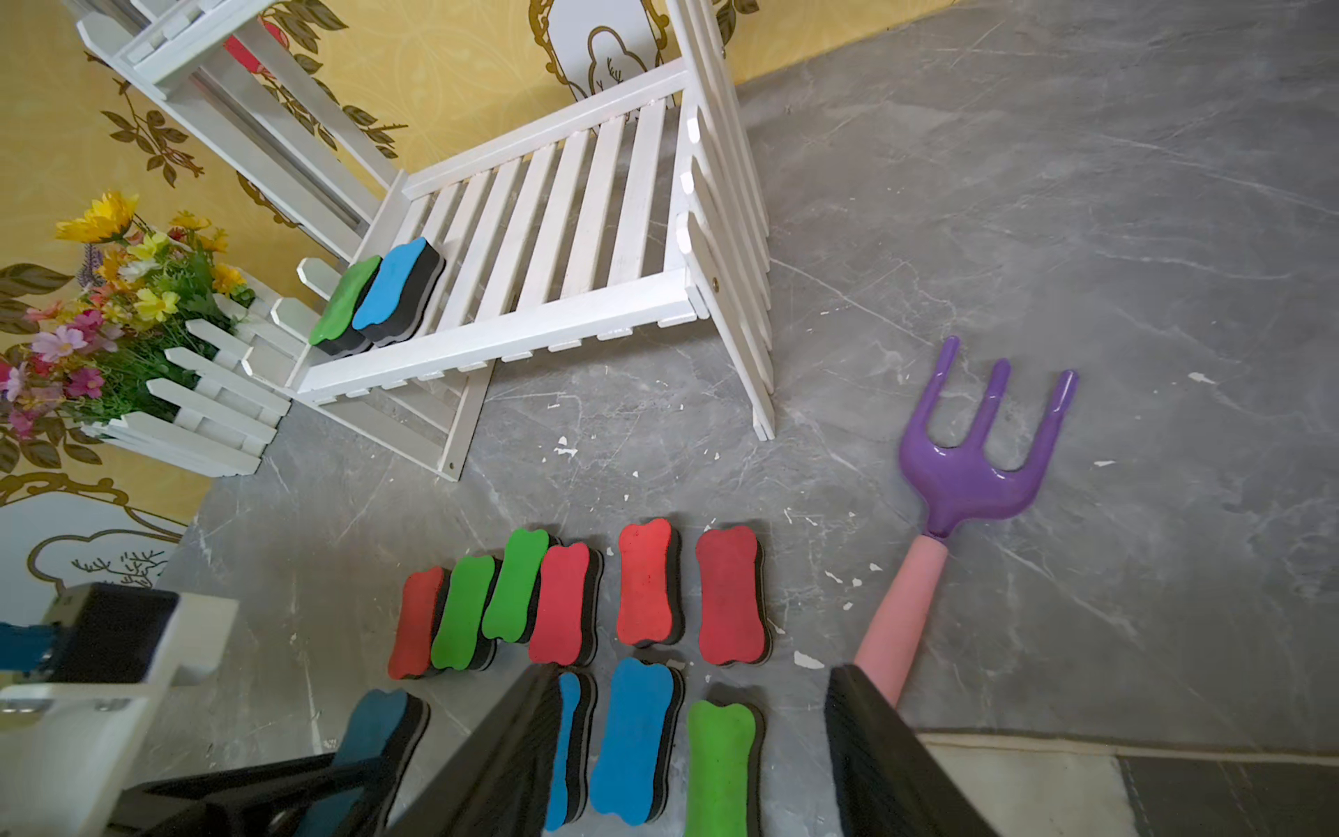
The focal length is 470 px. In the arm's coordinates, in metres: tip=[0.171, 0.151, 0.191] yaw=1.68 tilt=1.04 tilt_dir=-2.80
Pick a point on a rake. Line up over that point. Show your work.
Rake: at (971, 471)
Spot straight below the gripper: (816, 708)
Offset right in the picture: about 0.100 m
Offset up in the picture: about 0.109 m
Picture right, in the arm's axes = (cos(yaw), sin(yaw)) = (cos(1.68), sin(1.68)) = (-0.109, 0.994)
Picture up, in the arm's axes = (-sin(yaw), cos(yaw)) = (-0.994, -0.109)
Move = offset right * picture right + offset up * picture up = 0.100 * (-0.109, 0.994) + 0.109 * (-0.994, -0.109) = (-0.119, 0.088) m
New position = tip + move = (0.171, 0.151) + (-0.119, 0.088) = (0.052, 0.239) m
Length of the move = sqrt((-0.119)^2 + 0.088^2) = 0.148 m
Already lined up (within 0.02 m)? 0.148 >= 0.02, so no
